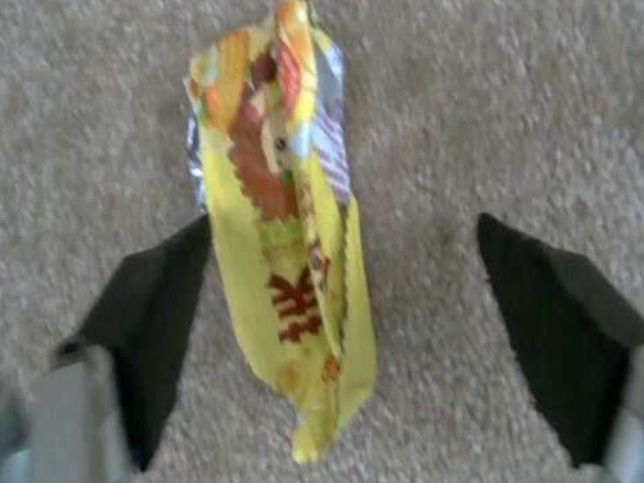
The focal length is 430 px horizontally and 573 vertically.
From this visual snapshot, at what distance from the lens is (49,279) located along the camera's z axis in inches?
5.63

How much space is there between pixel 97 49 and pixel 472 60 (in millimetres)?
126

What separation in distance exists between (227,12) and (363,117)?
0.053 metres

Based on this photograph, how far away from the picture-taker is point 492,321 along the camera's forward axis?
12.7 centimetres

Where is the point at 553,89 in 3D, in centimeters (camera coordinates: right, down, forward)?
(6.9, -3.4, 12.8)

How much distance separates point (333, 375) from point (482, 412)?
4.6 centimetres

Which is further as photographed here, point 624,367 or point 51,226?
point 51,226

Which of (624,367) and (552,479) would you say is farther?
(552,479)

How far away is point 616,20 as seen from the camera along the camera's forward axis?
127mm

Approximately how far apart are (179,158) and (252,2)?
0.150ft

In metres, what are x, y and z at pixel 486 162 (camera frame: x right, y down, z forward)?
(0.049, -0.018, 0.129)

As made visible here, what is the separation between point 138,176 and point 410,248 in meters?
0.091

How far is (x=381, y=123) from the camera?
0.133m

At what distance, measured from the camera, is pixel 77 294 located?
0.142 meters

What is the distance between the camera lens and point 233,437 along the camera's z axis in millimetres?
133

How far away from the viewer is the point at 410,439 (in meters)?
0.127

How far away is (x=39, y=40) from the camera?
148 mm

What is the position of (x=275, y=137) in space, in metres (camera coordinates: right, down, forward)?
(-0.013, -0.022, 0.121)

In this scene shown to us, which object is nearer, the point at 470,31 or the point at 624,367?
the point at 624,367

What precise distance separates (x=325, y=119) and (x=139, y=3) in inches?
3.00

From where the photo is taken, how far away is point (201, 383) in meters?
0.135
